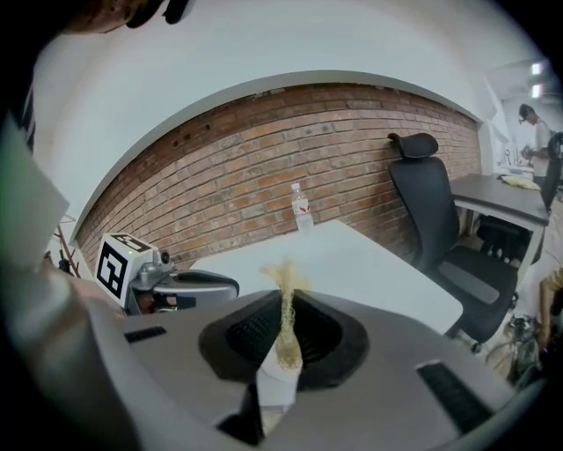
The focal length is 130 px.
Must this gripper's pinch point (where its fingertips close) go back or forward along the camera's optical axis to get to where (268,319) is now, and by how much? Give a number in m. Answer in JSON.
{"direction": "back", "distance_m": 0.026}

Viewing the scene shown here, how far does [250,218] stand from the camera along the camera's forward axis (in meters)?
0.64

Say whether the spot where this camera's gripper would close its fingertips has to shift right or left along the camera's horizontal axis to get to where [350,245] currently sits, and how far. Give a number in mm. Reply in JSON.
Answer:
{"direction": "right", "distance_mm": 223}

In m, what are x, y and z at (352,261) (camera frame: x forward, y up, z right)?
(0.344, -0.102, 0.187)

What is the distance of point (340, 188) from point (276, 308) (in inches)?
25.52

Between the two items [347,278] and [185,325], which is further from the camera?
[347,278]

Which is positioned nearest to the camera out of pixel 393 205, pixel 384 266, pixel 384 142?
pixel 384 266

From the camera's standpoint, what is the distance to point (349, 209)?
65.5 cm

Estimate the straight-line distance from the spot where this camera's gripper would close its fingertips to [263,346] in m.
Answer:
0.05

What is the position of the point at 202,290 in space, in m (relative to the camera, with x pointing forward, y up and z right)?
(0.131, -0.076, -0.097)

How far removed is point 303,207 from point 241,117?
1.670 feet

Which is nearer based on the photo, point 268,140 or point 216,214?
point 268,140

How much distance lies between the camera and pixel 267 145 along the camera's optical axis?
54.9cm

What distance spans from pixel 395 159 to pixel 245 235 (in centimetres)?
94.0

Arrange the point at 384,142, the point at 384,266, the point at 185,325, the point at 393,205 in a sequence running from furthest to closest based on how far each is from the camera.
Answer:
1. the point at 393,205
2. the point at 384,142
3. the point at 384,266
4. the point at 185,325

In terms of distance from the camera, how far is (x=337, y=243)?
453mm

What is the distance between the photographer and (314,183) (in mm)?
610

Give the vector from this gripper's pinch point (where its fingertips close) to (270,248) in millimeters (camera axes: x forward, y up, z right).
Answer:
(467, -52, -60)

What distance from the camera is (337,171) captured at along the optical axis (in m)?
0.60

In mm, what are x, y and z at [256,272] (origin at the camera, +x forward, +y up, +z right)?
(437, -164, -101)

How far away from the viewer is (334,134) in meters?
0.55

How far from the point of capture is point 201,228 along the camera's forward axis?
0.63 metres

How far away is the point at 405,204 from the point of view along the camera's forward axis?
1.538 ft

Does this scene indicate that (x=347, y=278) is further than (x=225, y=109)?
No

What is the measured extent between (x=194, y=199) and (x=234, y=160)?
0.28m

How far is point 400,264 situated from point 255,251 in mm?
531

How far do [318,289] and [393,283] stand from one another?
17.3cm
